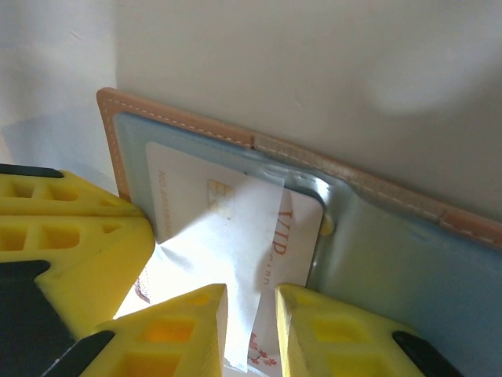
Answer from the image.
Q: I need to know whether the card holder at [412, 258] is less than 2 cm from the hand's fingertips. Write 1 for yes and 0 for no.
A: 0
